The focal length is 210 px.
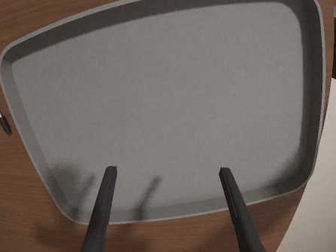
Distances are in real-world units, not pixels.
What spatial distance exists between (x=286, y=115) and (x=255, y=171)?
0.220 ft

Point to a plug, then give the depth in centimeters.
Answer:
(2, 120), 17.6 centimeters

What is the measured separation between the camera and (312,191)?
127.5 centimetres

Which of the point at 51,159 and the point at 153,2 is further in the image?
the point at 51,159

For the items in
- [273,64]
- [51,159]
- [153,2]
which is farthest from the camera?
[51,159]

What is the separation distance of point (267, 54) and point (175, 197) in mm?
171

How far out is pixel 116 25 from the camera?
0.493 feet

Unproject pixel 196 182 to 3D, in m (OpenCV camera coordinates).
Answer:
(0.030, 0.059, 0.213)

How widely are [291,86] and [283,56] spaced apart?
1.18 inches

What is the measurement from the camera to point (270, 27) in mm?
151

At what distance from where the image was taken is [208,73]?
6.59 inches

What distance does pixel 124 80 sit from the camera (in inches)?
6.64

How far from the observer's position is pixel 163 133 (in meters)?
0.19

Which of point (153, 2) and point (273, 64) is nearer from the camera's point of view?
point (153, 2)

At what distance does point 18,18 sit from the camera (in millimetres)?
143

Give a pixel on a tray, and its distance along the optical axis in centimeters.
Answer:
(172,100), 17.6 centimeters

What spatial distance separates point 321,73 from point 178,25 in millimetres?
133

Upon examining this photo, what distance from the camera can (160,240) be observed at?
25.8cm

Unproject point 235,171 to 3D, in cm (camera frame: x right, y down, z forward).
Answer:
(7.1, 4.6, 20.8)
